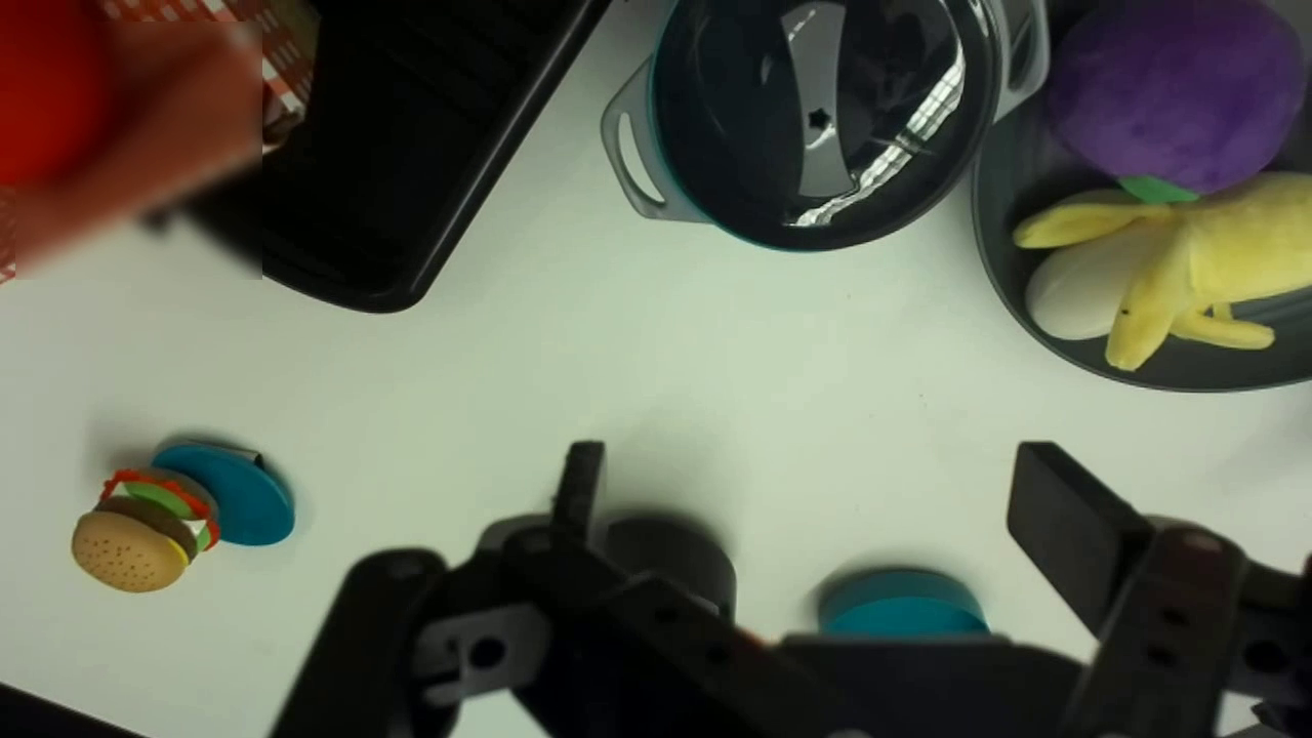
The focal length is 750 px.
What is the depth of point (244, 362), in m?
0.459
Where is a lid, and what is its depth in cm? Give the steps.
Position in the image: (733, 122)
Opposite edges: (654, 126), (988, 126)
Size in the image = 988 - 654 = 334 px
True size ≈ 11.2 cm
Distance from the camera = focal length · true size / size in the image = 750 · 11.2 / 334 = 25.1 cm
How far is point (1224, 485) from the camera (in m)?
0.449
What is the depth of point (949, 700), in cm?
8.6
